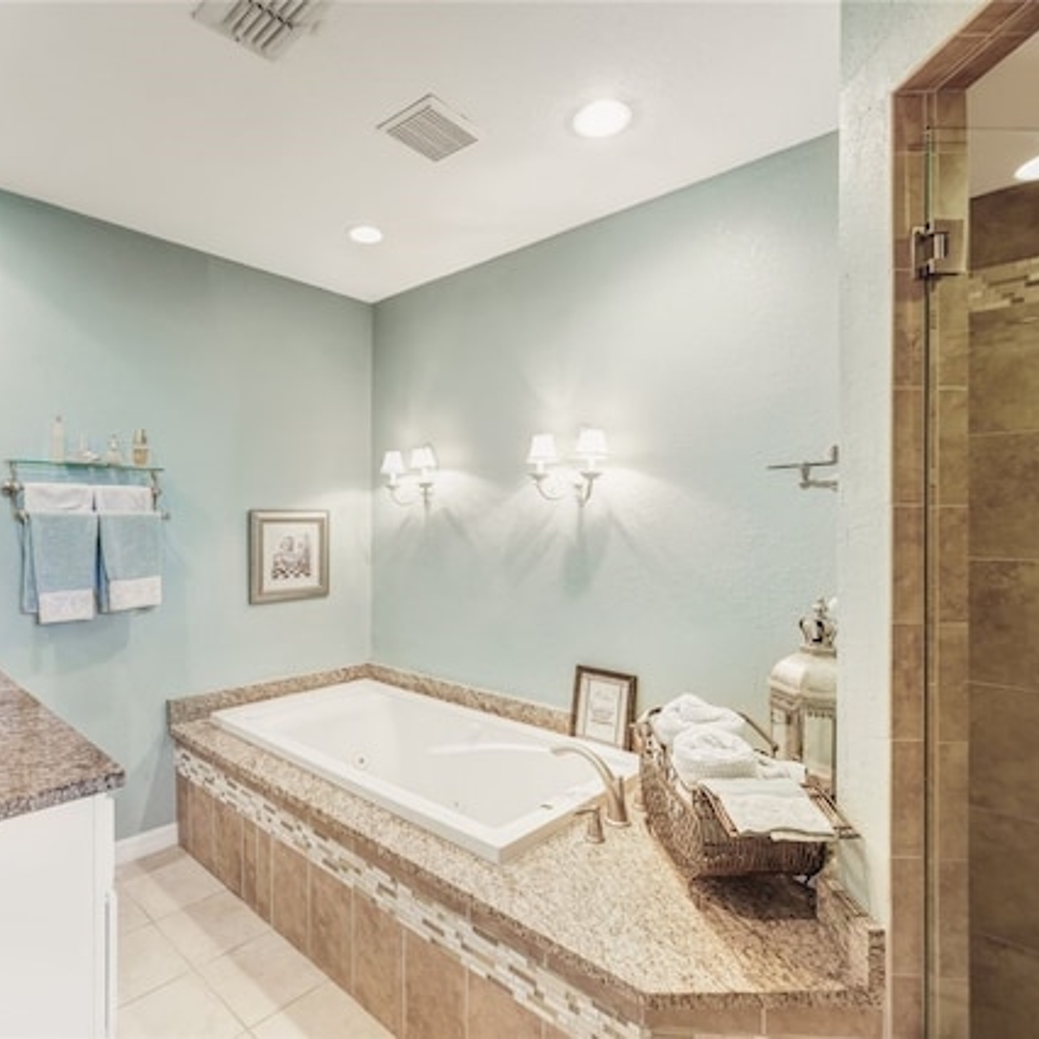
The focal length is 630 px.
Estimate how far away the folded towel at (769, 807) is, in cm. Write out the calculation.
Opposite edges: (702, 781), (836, 837)
Real size ≈ 31.6 cm
Size in the image = √((836 - 702)² + (837 - 781)²) = 145 px
Distance = focal length × real size / size in the image = 630 × 31.6 / 145 = 137.3 cm
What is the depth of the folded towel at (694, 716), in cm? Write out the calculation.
Opposite edges: (651, 725), (743, 718)
Real size ≈ 26.2 cm
Size in the image = √((743 - 651)² + (725 - 718)²) = 92 px
Distance = focal length × real size / size in the image = 630 × 26.2 / 92 = 179.4 cm
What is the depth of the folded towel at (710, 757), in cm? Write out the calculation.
Opposite edges: (670, 758), (758, 752)
Real size ≈ 21.6 cm
Size in the image = √((758 - 670)² + (758 - 752)²) = 88 px
Distance = focal length × real size / size in the image = 630 × 21.6 / 88 = 154.6 cm
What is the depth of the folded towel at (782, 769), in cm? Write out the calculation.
Opposite edges: (759, 767), (806, 776)
Real size ≈ 11.7 cm
Size in the image = √((806 - 759)² + (776 - 767)²) = 48 px
Distance = focal length × real size / size in the image = 630 × 11.7 / 48 = 153.6 cm
